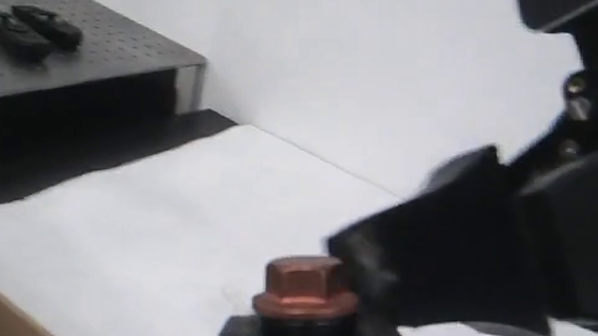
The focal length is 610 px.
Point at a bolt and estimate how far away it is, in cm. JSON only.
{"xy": [305, 287], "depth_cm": 11.1}
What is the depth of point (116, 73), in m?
0.696
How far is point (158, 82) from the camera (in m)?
0.788
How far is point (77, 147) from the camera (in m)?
0.647
